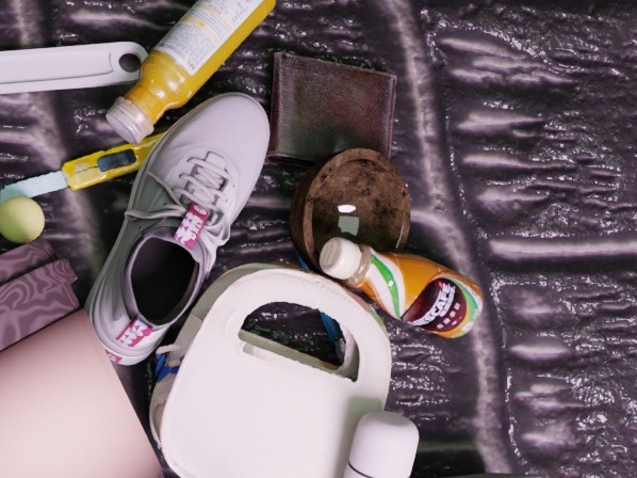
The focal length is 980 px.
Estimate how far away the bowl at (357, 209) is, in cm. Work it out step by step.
Endpoints: (319, 163), (319, 270)
Real size ~ 9.5 cm
Size in the image = 270 - 163 = 107 px
Depth = focal length * real size / size in the image = 980 * 9.5 / 107 = 87.0 cm
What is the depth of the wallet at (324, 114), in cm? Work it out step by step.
Endpoints: (271, 106), (394, 106)
Real size ~ 11.4 cm
Size in the image = 394 - 271 = 123 px
Depth = focal length * real size / size in the image = 980 * 11.4 / 123 = 90.8 cm
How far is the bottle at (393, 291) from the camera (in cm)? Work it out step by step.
Endpoints: (322, 247), (479, 318)
Real size ~ 15.1 cm
Size in the image = sqrt((479 - 322)**2 + (318 - 247)**2) = 172 px
Depth = focal length * real size / size in the image = 980 * 15.1 / 172 = 86.0 cm
